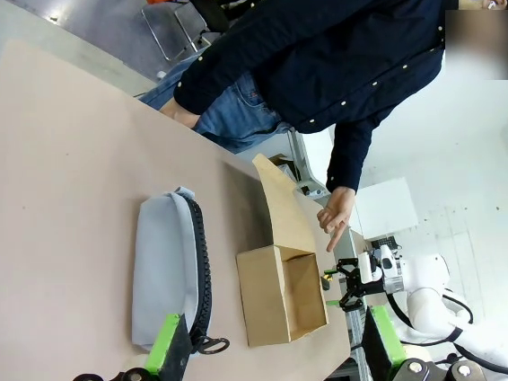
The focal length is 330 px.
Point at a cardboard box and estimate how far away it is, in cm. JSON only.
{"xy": [281, 288], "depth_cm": 57.3}
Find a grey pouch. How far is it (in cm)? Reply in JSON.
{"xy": [171, 284], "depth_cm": 37.4}
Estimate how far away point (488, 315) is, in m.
2.645
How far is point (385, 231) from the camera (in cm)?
234.8
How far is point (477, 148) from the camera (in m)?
2.950
